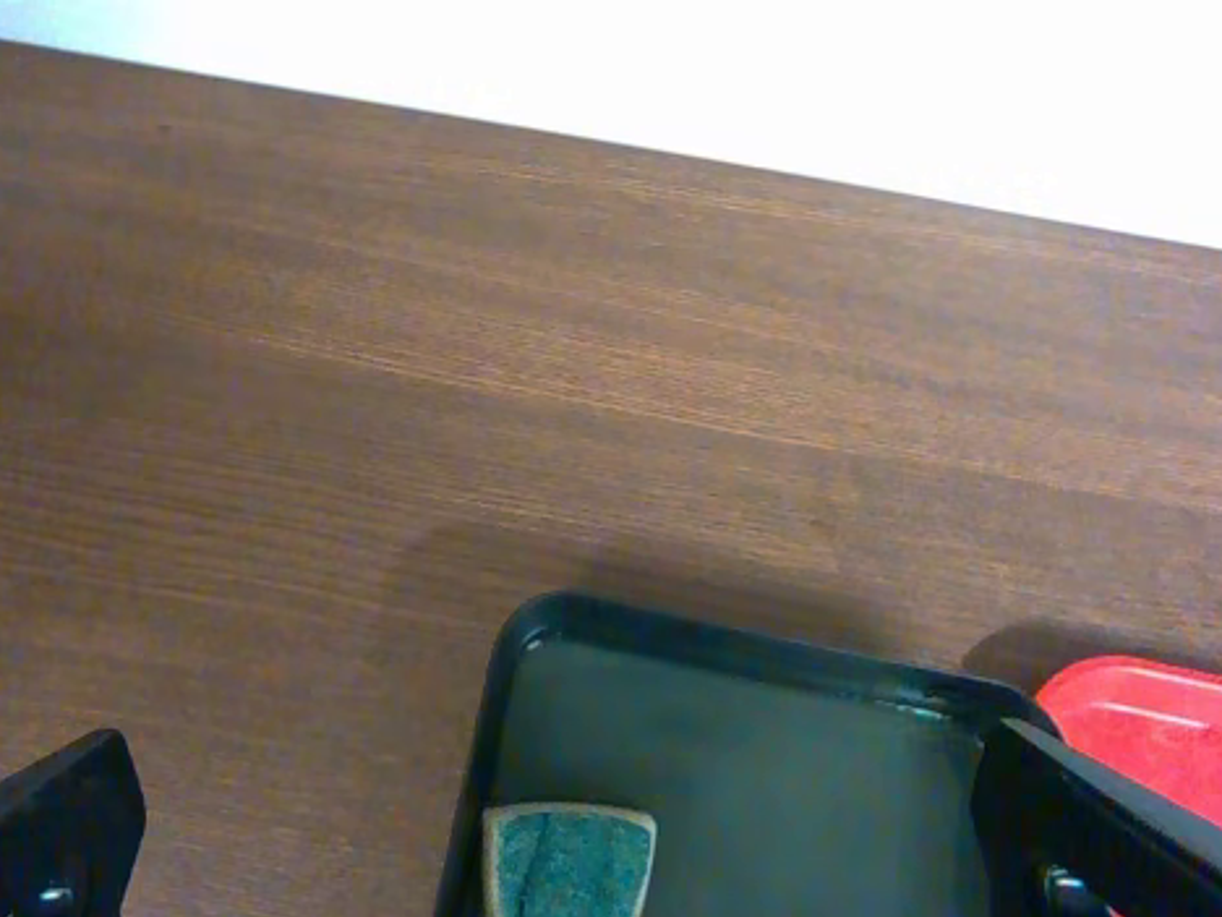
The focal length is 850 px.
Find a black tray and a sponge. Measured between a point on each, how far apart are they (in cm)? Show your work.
Black tray: pixel (771, 787), depth ~ 29.5 cm
Sponge: pixel (567, 871), depth ~ 25.8 cm
Offset in the image plane ~ 7.2 cm
Depth offset = 29.5 - 25.8 = 3.7 cm
Distance = sqrt(offset in the image plane**2 + depth offset**2) = sqrt(7.2**2 + 3.7**2) = 8.1 cm
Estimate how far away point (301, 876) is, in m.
0.277
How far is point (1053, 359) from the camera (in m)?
0.384
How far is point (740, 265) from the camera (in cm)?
39.2
